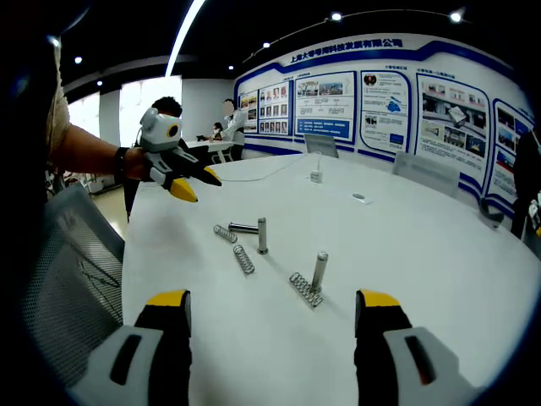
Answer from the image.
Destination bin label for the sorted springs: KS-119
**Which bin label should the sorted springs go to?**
Bin KS-119

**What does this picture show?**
It shows a wide-angle view of metal pins and springs on a white table, with grippers around them and display panels on the wall behind.

**Checking: how far is point (354, 139) from my camera right now? No need to be exact.**
The image puts point (354, 139) at a depth of 2.1 m.

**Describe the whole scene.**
A large white table holds several metal pins and coil springs, with black and white gripper jaws with yellow parts at the bottom of the view. On the left, an arm reaches in with another gripper that has yellow tips. Behind the table, a curved wall is covered with blue and white display panels, and someone is sitting in the background.

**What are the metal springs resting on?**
The springs are on the white table.

